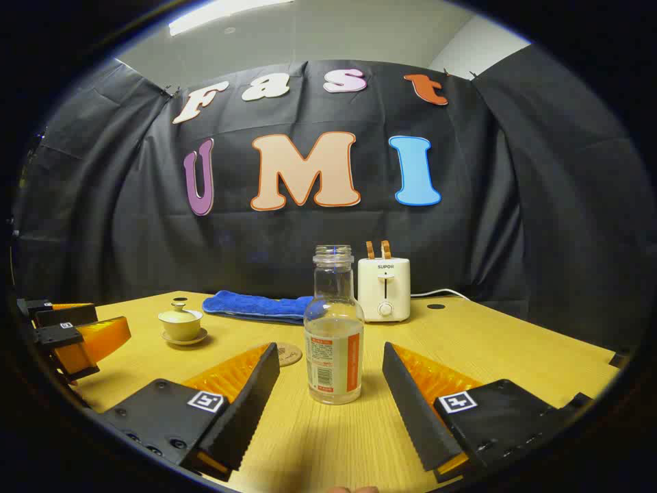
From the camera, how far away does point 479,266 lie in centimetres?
64.5

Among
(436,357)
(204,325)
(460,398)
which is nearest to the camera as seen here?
(460,398)

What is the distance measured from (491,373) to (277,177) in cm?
81.7

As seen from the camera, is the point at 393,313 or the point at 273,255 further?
the point at 273,255

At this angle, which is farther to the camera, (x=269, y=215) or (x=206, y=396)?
(x=269, y=215)

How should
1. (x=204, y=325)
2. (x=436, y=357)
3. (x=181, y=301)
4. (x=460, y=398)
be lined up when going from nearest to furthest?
(x=460, y=398), (x=436, y=357), (x=204, y=325), (x=181, y=301)

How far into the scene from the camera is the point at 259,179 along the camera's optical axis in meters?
0.726

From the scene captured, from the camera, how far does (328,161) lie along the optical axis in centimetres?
70.9

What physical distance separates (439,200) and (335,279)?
0.644 metres

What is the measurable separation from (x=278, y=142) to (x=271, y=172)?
14.4 centimetres

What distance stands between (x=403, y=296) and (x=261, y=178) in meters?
0.629

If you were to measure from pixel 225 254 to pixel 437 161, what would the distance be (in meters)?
0.863

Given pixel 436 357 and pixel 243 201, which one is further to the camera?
pixel 243 201

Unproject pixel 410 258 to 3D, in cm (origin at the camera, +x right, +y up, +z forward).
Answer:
(26.9, -4.4, 68.6)

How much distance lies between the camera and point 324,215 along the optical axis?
714 mm

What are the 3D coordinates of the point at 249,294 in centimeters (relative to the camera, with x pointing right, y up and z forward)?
(-28.5, -19.2, 73.4)

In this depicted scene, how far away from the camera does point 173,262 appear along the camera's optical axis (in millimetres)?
725

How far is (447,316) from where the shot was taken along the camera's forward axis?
47.2 cm

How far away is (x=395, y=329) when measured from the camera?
16.82 inches

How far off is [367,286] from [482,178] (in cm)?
65.6

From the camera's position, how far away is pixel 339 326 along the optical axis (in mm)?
182

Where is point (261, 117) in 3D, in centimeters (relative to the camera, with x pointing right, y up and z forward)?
(-28.5, 61.1, 73.7)

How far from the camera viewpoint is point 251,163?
2.385ft
